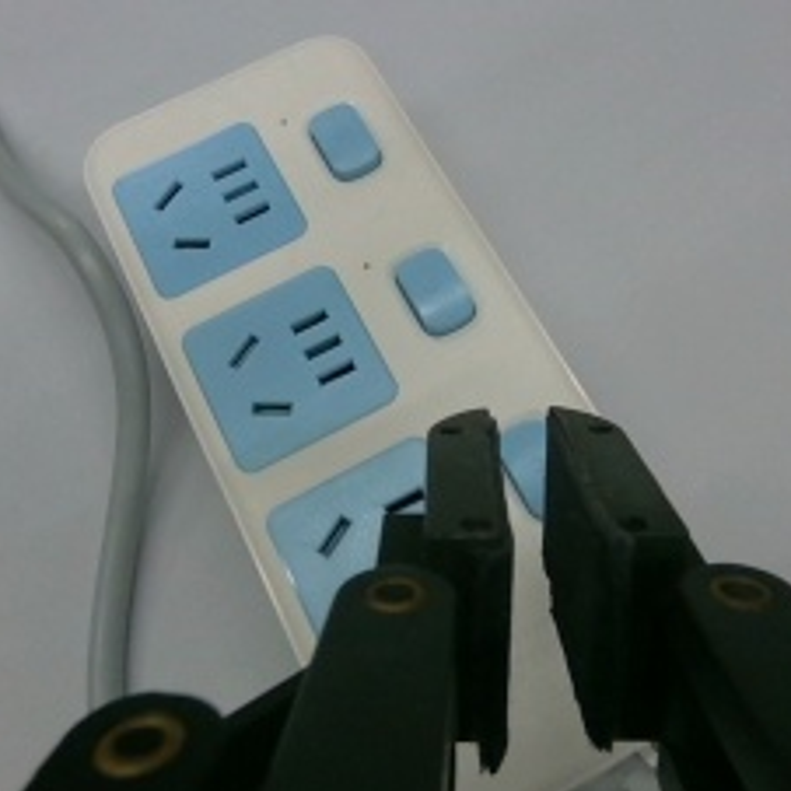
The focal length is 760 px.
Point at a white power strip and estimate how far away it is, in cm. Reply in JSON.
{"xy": [327, 330], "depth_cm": 15.3}
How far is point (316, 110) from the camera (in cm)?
17.1
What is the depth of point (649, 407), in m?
0.177
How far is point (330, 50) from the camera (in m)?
0.176
